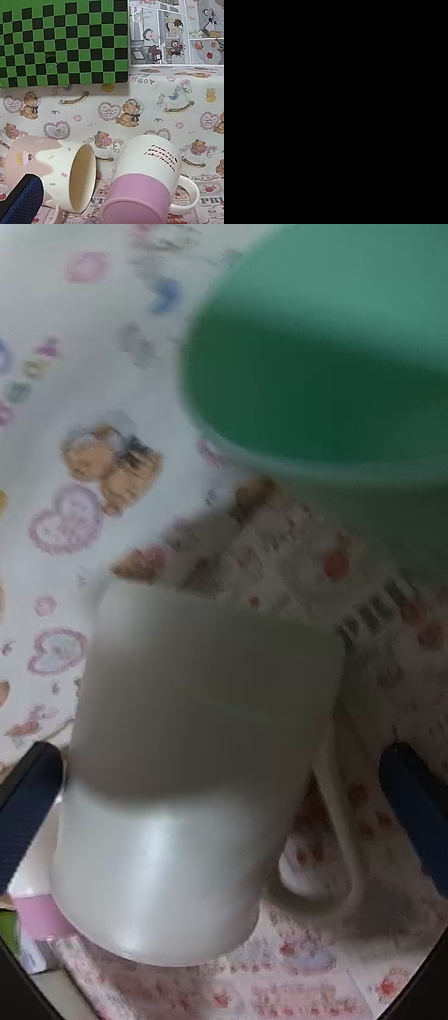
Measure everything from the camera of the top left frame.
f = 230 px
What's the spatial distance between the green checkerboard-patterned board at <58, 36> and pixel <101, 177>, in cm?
approx. 19.5cm
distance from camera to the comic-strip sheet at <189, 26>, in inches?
approx. 13.8in
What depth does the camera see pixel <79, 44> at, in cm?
approx. 24.2cm
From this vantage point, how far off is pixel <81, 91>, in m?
approx. 0.281m
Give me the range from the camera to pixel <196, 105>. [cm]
approx. 27.9cm
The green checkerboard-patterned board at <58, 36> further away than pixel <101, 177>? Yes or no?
no
